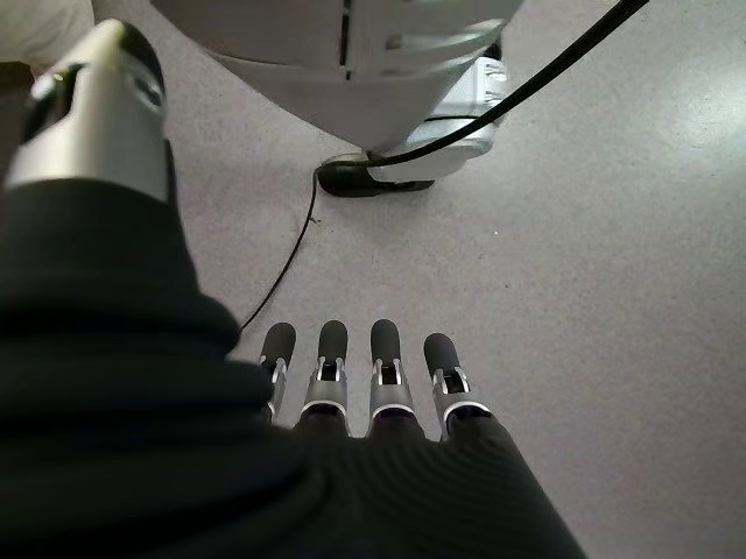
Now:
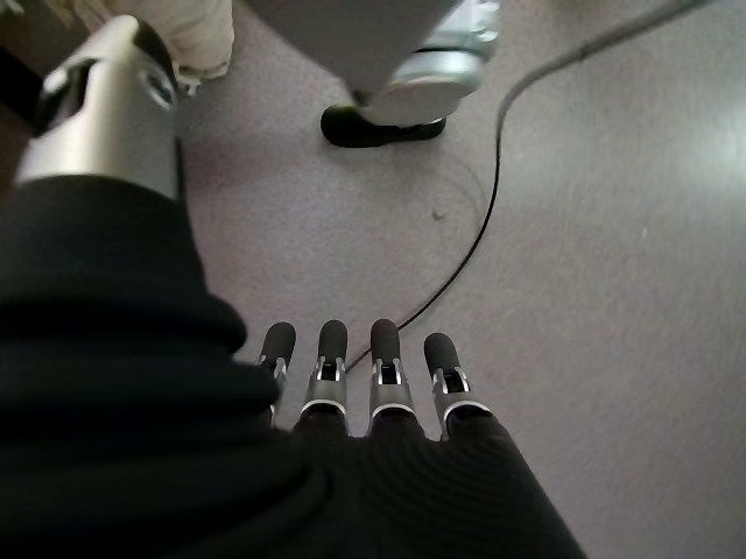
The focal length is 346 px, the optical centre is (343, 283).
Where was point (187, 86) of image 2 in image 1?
hidden
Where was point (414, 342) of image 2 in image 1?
[310, 335]
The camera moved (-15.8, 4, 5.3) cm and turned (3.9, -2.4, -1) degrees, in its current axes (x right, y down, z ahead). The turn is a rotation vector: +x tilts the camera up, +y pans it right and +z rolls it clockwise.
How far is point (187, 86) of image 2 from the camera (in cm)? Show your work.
In image 1: hidden, so can't triangulate
Estimated depth ≈ 57.0 cm
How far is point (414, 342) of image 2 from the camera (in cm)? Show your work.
In image 1: (310, 335)
Lens distortion: small
Corrected for the turn = (310, 335) rotated by (-3.9, 2.4, 1) degrees = (323, 359)
Shift in x = 323 - 414 = -91 px
Pixels from centre = 323 - 343 = -20 px
Depth = (focal length · move right - pixels from centre · move ahead) / shift = (346 · (-15.8) - (-20) · 5.3) / (-91) = (-5466.8 - (-106)) / (-91) = -5360.8 / (-91) = 58.9 cm
